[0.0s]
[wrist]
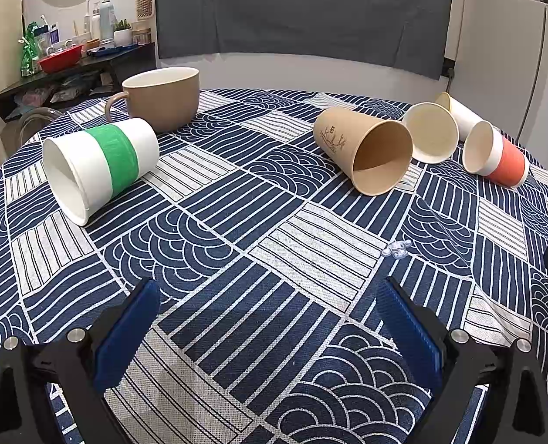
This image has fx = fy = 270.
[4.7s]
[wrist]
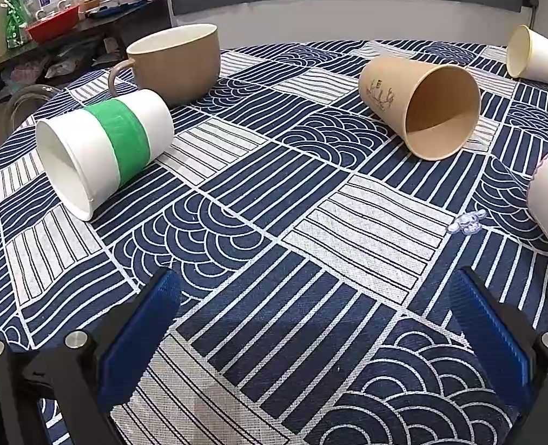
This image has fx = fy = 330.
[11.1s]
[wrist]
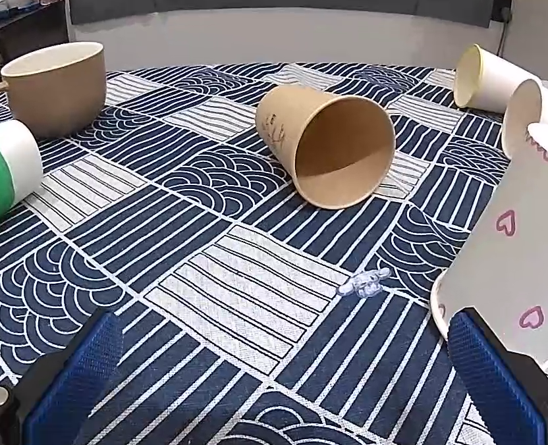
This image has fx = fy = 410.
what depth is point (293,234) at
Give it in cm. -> About 22.6 cm.
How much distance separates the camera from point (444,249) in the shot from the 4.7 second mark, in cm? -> About 16.1 cm.
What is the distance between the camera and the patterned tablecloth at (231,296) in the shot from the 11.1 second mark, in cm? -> About 18.8 cm.
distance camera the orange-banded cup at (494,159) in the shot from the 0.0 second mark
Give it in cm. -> About 23.7 cm.
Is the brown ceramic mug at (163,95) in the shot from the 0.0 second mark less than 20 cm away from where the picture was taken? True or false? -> False.
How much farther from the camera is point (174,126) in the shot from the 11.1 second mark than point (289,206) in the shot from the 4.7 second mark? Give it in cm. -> 13.7 cm.
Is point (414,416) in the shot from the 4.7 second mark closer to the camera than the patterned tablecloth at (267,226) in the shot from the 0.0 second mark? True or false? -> True.
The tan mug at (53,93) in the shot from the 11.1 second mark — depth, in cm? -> About 28.3 cm.
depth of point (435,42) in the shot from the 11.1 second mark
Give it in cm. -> About 99.2 cm.
